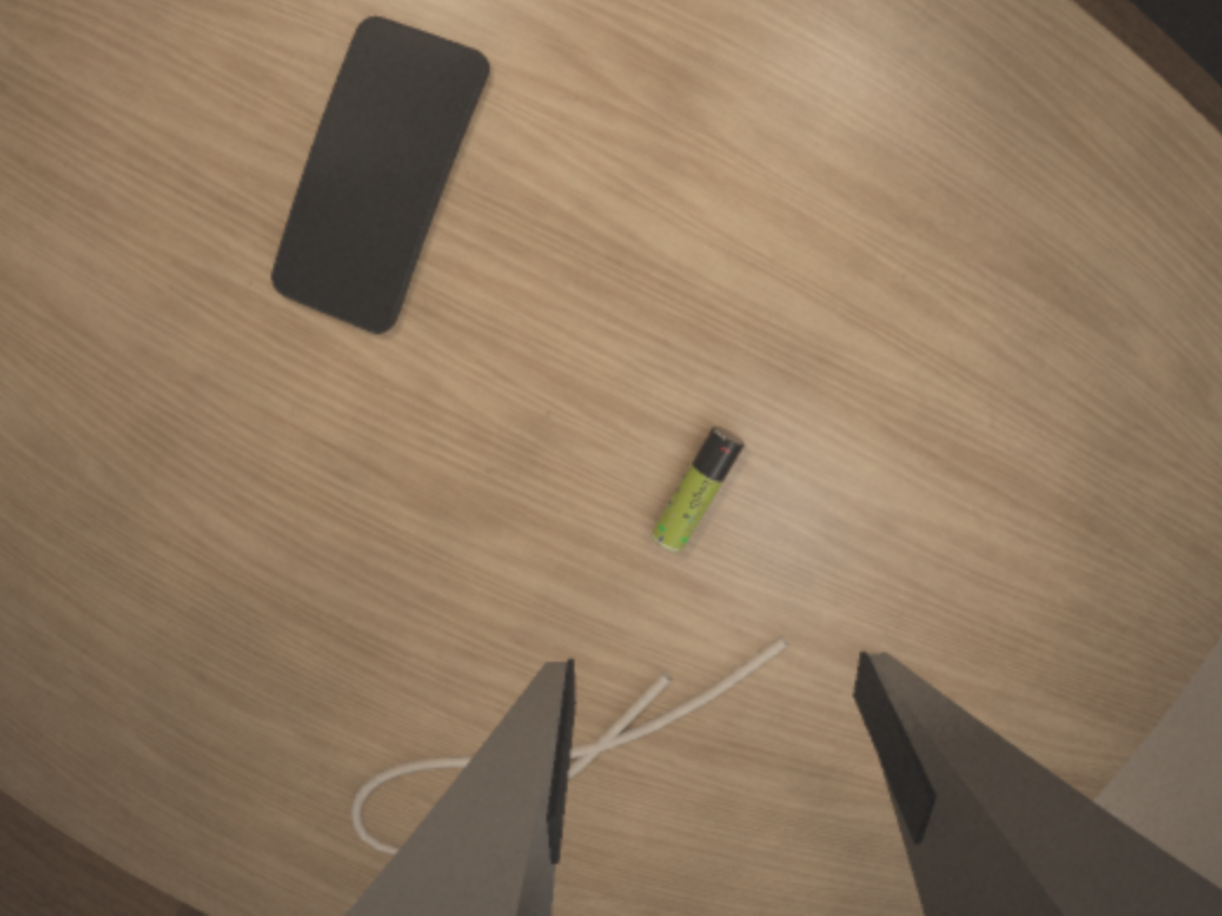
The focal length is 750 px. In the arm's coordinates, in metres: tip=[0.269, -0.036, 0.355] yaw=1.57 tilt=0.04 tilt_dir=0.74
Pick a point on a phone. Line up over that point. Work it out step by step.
Phone: at (377, 173)
Spot straight below the gripper: (646, 339)
Error right in the image: about -0.126 m
Error up in the image: about 0.081 m
Image right, in the arm's axes = (cos(yaw), sin(yaw)) = (cos(1.57), sin(1.57)) = (0.001, 1.000)
Image up, in the arm's axes = (-sin(yaw), cos(yaw)) = (-1.000, 0.001)
Move = error right * image right + error up * image up = -0.126 * (0.001, 1.000) + 0.081 * (-1.000, 0.001) = (-0.081, -0.126) m
New position = tip + move = (0.269, -0.036) + (-0.081, -0.126) = (0.188, -0.162) m
Length of the move = sqrt((-0.081)^2 + (-0.126)^2) = 0.150 m
Lined up before moving (within 0.02 m)? 0.150 >= 0.02, so no
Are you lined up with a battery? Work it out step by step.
Battery: at (698, 488)
Spot straight below the gripper: (646, 339)
Error right in the image: about 0.026 m
Error up in the image: about -0.070 m
Image right, in the arm's axes = (cos(yaw), sin(yaw)) = (cos(1.57), sin(1.57)) = (0.001, 1.000)
Image up, in the arm's axes = (-sin(yaw), cos(yaw)) = (-1.000, 0.001)
Move = error right * image right + error up * image up = 0.026 * (0.001, 1.000) + (-0.070) * (-1.000, 0.001) = (0.070, 0.026) m
New position = tip + move = (0.269, -0.036) + (0.070, 0.026) = (0.339, -0.010) m
Length of the move = sqrt(0.070^2 + 0.026^2) = 0.075 m
Lined up (within 0.02 m)? 0.075 >= 0.02, so no
